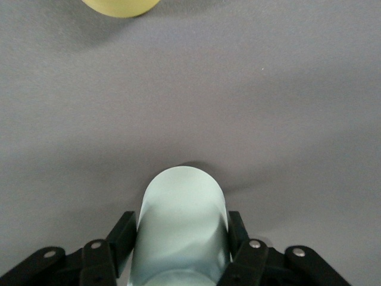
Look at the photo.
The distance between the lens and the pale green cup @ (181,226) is 135 millimetres.
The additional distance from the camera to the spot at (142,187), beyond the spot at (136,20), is 43 millimetres.
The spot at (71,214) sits 208 millimetres from the camera.
